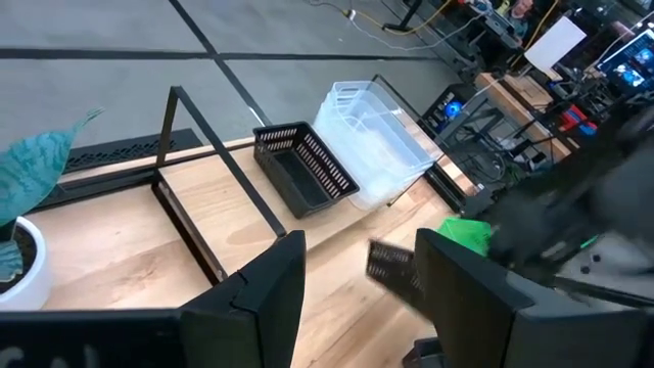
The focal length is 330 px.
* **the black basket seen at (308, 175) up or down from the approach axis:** Down.
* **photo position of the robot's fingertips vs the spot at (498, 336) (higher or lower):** Higher.
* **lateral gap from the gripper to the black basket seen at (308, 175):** 4.8 cm to the left.
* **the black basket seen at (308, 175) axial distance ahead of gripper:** 42.3 cm.
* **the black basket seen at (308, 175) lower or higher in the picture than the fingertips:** Higher.
